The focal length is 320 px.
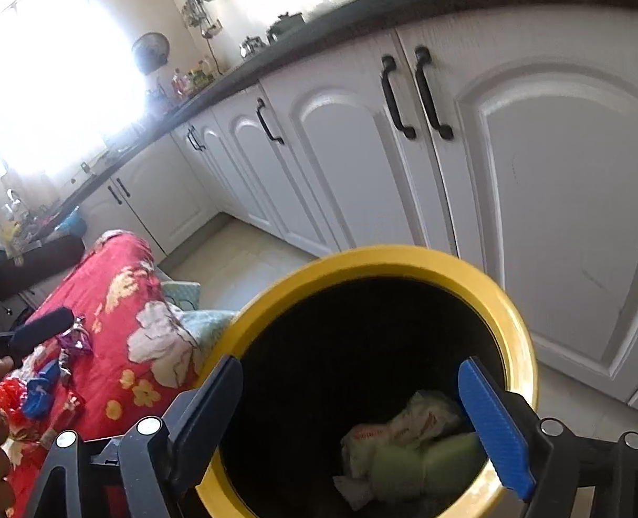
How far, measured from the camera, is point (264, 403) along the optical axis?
0.992ft

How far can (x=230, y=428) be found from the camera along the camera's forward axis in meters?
0.25

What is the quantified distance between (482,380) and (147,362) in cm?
25.6

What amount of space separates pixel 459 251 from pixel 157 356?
0.47 metres

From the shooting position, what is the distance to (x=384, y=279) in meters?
0.29

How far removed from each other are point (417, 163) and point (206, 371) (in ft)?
1.30

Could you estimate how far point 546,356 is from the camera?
1.509ft

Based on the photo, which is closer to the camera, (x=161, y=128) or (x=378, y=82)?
(x=378, y=82)

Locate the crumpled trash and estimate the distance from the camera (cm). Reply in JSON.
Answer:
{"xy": [405, 451], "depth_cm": 32.0}

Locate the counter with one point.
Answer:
(153, 126)

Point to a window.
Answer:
[42, 73]

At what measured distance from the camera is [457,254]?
0.53 m

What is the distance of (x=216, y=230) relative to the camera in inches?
73.84

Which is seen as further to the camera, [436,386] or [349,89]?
[349,89]

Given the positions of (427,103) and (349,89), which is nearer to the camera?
(427,103)

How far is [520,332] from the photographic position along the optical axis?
0.17 metres

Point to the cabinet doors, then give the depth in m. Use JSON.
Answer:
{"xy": [578, 205], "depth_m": 0.271}

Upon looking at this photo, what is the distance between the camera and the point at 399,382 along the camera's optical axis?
380 mm

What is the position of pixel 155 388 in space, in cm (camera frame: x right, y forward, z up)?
(-13.8, 22.7, -10.3)

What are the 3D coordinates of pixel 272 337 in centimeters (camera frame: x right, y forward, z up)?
(-4.8, 31.5, -7.8)

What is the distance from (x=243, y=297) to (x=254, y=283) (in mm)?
75
